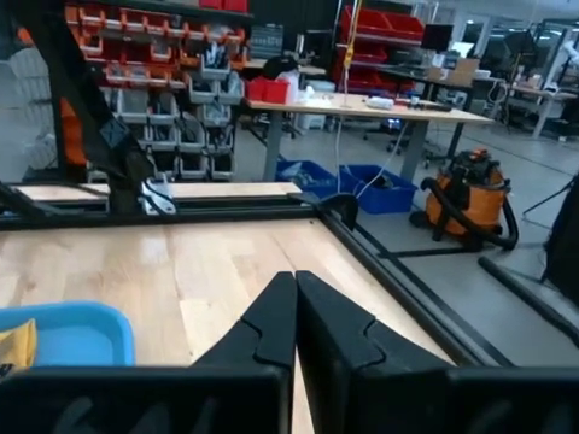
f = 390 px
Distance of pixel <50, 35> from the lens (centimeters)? around 44.0 centimeters
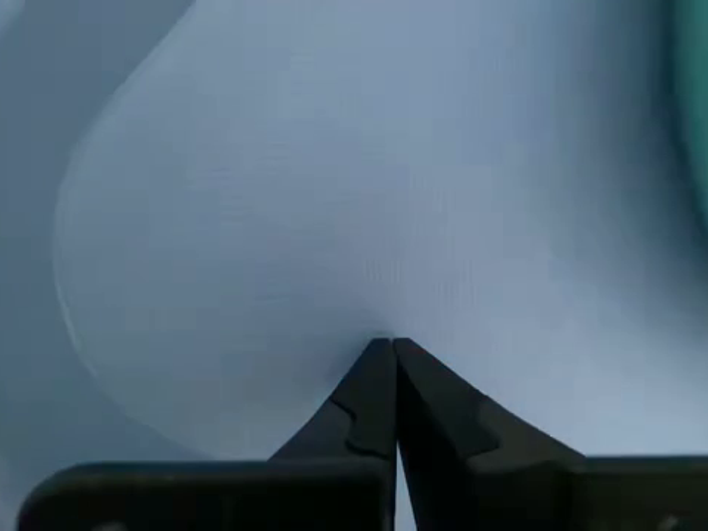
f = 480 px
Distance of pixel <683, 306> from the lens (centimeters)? around 12.5 centimeters
